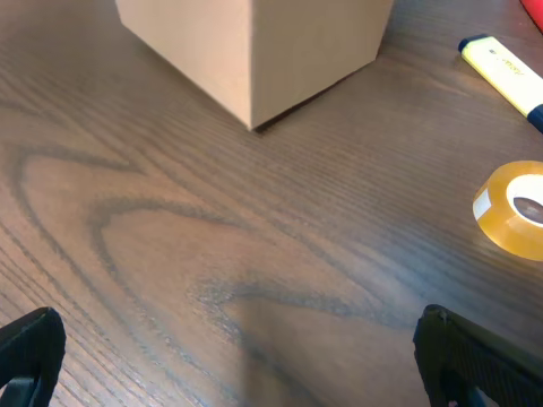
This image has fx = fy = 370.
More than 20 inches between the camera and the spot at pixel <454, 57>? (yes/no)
no
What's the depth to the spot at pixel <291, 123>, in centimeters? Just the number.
27.2
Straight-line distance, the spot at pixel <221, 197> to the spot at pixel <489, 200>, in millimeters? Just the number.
155
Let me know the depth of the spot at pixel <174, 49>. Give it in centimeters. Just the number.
27.0
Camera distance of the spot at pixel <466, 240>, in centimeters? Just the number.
22.0
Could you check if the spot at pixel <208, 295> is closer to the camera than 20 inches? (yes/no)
yes
